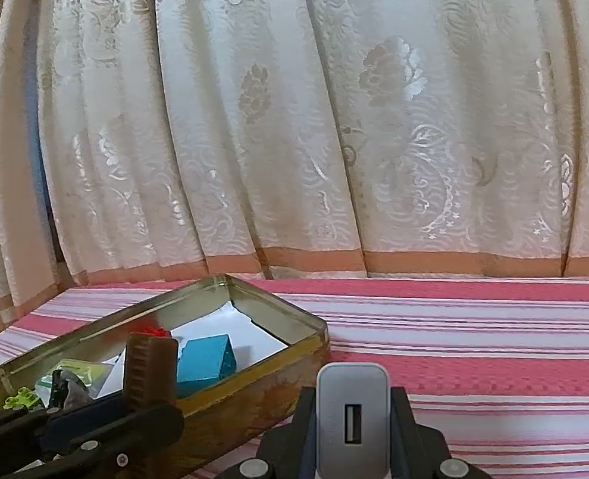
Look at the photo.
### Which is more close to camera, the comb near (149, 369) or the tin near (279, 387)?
The comb.

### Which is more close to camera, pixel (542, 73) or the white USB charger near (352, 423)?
The white USB charger near (352, 423).

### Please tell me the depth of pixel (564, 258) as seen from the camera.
Approximately 37.8 cm.

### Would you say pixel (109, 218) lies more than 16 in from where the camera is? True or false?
True.

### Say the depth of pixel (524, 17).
Approximately 30.2 cm.

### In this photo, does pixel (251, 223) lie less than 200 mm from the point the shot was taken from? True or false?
False.

